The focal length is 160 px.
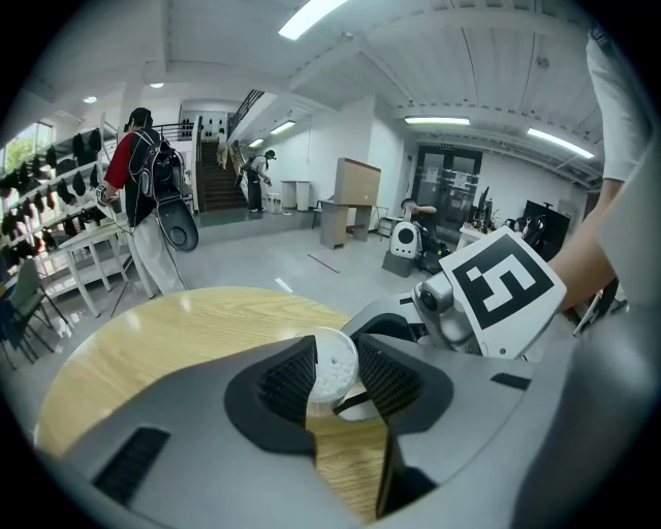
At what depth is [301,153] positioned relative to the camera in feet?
12.10

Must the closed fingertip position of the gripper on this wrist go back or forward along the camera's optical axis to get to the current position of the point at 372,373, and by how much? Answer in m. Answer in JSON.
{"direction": "back", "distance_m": 0.039}

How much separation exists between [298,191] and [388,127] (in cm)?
253.2

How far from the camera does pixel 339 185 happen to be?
1985 mm

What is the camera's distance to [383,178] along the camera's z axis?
3.12 metres

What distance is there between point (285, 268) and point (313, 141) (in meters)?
3.42

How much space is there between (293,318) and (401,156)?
4.44 meters

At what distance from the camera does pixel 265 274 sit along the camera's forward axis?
1638mm

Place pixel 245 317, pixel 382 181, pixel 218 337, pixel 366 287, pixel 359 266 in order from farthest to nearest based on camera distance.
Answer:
pixel 382 181
pixel 359 266
pixel 366 287
pixel 245 317
pixel 218 337

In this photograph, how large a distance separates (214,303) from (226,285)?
4.735 feet

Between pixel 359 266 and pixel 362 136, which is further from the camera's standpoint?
pixel 362 136

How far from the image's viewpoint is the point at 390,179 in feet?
10.87

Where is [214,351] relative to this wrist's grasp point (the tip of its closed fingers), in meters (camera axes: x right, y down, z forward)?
(-0.165, 0.068, 0.051)

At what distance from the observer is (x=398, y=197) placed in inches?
153.53

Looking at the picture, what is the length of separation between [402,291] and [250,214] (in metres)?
3.21

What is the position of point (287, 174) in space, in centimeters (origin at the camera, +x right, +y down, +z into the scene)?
(-135.5, -266.6, 428.9)

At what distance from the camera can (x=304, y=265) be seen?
190.4 cm

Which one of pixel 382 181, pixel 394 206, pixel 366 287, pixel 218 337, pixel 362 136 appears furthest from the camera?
pixel 394 206

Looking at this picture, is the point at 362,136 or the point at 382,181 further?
the point at 382,181

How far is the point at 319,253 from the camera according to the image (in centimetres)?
224.1

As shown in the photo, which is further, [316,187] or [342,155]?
[316,187]

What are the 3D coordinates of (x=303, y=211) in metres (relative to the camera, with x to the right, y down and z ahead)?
(-0.713, -1.237, 3.698)

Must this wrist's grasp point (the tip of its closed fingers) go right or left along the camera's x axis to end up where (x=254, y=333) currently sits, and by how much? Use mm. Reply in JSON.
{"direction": "left", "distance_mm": 120}

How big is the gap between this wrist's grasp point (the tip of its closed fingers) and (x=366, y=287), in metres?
1.53

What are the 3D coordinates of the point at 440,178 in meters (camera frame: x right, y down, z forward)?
(3.191, -2.453, 3.715)

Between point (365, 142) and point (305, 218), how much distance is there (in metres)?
1.99

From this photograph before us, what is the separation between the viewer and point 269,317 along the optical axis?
0.23 m
